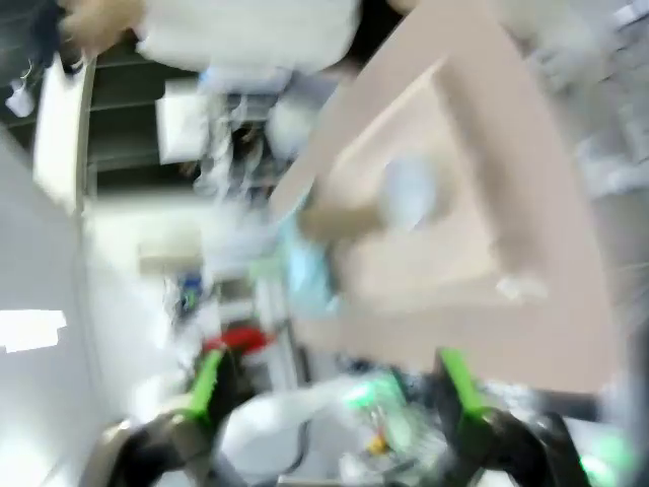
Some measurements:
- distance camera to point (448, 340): 0.6 m
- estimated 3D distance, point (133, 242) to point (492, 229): 4.1 m
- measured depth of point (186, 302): 4.0 m
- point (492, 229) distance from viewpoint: 0.4 m
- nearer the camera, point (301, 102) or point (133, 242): point (301, 102)
